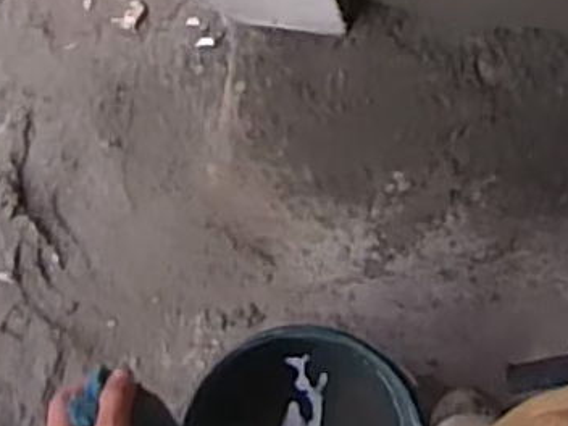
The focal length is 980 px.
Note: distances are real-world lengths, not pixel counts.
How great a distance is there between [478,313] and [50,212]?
707mm

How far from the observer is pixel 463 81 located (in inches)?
59.38

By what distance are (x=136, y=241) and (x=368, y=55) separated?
1.540 feet

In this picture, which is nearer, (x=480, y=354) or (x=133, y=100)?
(x=480, y=354)

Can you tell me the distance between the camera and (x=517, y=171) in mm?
1500

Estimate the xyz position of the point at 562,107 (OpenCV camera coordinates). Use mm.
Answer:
(428, -163, 1486)

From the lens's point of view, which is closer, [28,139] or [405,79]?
[405,79]

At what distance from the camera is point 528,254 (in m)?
1.483

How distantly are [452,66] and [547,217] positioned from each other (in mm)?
275

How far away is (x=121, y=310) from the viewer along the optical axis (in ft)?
5.094

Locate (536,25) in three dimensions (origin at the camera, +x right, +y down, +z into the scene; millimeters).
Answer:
(388, -289, 1488)

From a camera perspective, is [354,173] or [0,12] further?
[0,12]

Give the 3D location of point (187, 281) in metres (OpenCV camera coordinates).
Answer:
(-0.151, 0.108, 1.550)

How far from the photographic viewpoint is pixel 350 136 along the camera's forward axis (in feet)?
4.983

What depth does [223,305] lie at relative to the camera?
1.536 metres

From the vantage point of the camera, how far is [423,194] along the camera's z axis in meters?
1.513

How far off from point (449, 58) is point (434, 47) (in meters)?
0.029

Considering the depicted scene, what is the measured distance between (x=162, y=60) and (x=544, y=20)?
2.104 ft

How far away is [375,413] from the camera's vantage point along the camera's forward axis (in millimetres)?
1486

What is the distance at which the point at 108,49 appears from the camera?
68.22 inches

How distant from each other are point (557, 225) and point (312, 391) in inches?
17.95
